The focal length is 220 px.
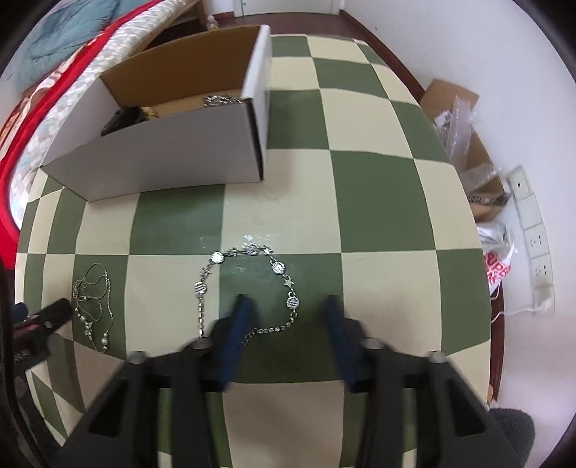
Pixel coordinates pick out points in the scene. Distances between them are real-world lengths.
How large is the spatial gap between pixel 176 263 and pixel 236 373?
77 mm

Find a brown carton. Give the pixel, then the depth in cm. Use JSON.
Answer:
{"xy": [464, 151], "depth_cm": 50.4}

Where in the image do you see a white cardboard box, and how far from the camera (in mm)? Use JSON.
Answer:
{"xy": [161, 158], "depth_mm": 107}

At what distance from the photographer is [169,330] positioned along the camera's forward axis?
11.8cm

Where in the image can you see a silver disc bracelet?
(248,284)

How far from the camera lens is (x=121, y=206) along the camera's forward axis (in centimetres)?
13.9

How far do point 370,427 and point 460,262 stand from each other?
0.144m

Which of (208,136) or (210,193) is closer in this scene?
(208,136)

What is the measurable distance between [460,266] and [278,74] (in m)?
0.240

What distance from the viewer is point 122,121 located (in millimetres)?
133

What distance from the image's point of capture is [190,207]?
139 millimetres

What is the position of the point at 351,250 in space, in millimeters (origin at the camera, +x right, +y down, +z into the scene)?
(39, 3, 131)

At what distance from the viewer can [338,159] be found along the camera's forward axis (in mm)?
148

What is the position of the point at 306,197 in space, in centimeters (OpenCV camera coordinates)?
(1.3, -3.1, 14.0)

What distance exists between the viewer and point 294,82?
173 mm

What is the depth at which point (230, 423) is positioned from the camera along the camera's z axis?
0.102 m

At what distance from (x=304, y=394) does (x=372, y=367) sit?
6.4 cm

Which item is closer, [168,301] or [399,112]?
[168,301]

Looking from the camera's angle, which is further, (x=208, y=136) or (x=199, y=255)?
(x=199, y=255)

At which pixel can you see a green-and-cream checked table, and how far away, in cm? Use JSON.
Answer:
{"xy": [377, 201], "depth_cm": 14.0}

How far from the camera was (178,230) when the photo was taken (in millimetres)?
134
